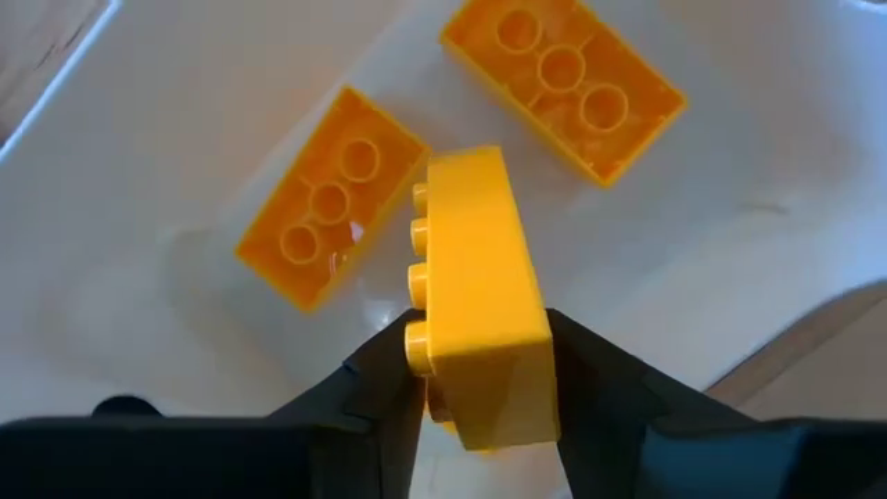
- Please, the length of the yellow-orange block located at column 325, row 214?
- 67 mm
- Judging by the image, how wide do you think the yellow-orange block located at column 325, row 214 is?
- 33 mm
